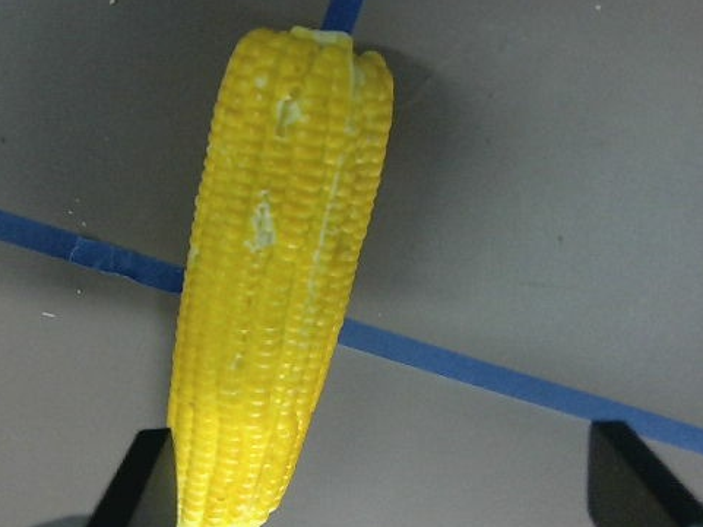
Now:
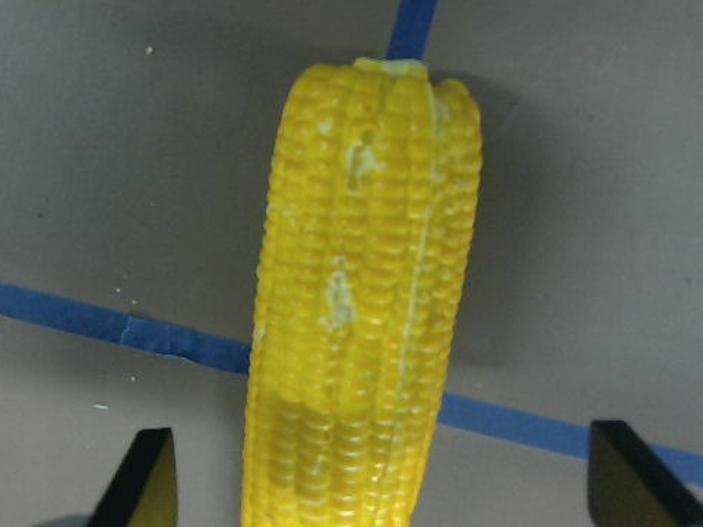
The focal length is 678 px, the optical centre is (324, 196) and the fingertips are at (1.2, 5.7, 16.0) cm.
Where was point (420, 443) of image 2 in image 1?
[322, 351]
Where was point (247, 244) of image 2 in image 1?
[188, 179]
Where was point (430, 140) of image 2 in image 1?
[347, 100]
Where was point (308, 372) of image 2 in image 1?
[232, 285]
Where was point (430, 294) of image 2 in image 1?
[338, 228]
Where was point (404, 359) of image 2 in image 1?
[312, 279]
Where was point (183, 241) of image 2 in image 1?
[131, 172]
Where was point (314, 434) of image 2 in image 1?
[234, 336]
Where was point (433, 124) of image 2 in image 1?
[350, 87]
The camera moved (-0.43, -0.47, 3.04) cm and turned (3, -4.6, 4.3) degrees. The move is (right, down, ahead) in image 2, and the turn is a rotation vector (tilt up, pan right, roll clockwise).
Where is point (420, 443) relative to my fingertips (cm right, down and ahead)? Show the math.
Match in image 1: (322, 351)
Lens distortion: small
With the camera's turn undone = (322, 351) rotated by (-3, 4.6, -4.3) degrees = (390, 387)
Shift in y = 387 - 443 = -56 px
Pixels from centre = 387 - 196 = 191 px
Depth = (focal length × move down - pixels from centre × move ahead) / shift = (678 × (-0.47) - 191 × 3.04) / (-56) = (-318.66 - 580.64) / (-56) = -899.3 / (-56) = 16.1 cm
Right of the camera = (x - centre x) × depth / focal length = (420 - 324) × 16.1 / 678 = 2.3 cm
Down from the camera = (y - centre y) × depth / focal length = (443 - 196) × 16.1 / 678 = 5.9 cm
From the fingertips = (right, down, depth) - fingertips = (2.3, 5.9, 16.1) - (1.2, 5.7, 16.0) = (1.1, 0.2, 0.1) cm
Would closing now pinch that exact spot? yes
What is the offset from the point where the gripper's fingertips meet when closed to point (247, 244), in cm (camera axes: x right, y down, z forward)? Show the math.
Match in image 1: (188, 179)
Lens distortion: small
With the camera's turn undone = (188, 179) rotated by (-3, 4.6, -4.3) degrees = (244, 223)
Shift in y = 223 - 244 = -21 px
Pixels from centre = 223 - 196 = 27 px
Depth = (focal length × move down - pixels from centre × move ahead) / shift = (678 × (-0.47) - 27 × 3.04) / (-21) = (-318.66 - 82.08) / (-21) = -400.74 / (-21) = 19.1 cm
Right of the camera = (x - centre x) × depth / focal length = (247 - 324) × 19.1 / 678 = -2.2 cm
Down from the camera = (y - centre y) × depth / focal length = (244 - 196) × 19.1 / 678 = 1.4 cm
From the fingertips = (right, down, depth) - fingertips = (-2.2, 1.4, 19.1) - (1.2, 5.7, 16.0) = (-3.4, -4.3, 3.1) cm
Would closing now pinch that exact spot? no
